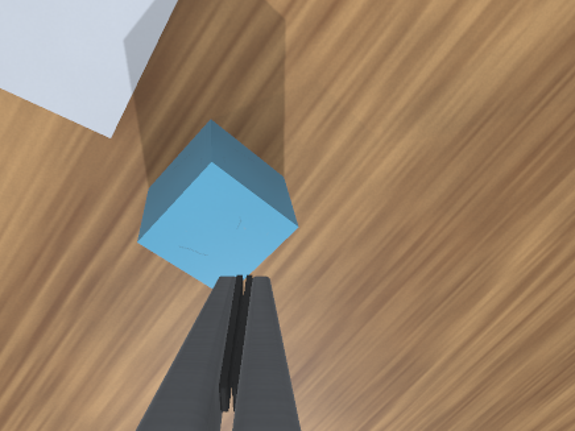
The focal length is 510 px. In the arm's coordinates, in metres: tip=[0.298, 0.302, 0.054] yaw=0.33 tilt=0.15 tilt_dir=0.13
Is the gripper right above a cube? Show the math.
Cube: pixel (216, 208)
Spot straight below the gripper: (240, 239)
Error right in the picture ≈ -0.006 m
Error up in the picture ≈ 0.010 m
Picture right, in the arm's axes = (cos(yaw), sin(yaw)) = (cos(0.33), sin(0.33)) = (0.946, 0.324)
Picture up, in the arm's axes = (-sin(yaw), cos(yaw)) = (-0.324, 0.946)
Move = error right × picture right + error up × picture up = -0.006 × (0.946, 0.324) + 0.010 × (-0.324, 0.946) = (-0.009, 0.008) m
Target = tip + move = (0.298, 0.302) + (-0.009, 0.008) = (0.289, 0.310) m
Distance to move = √((-0.009)² + 0.008²) = 0.012 m
Lined up (within 0.02 m)? 0.012 < 0.02, so yes
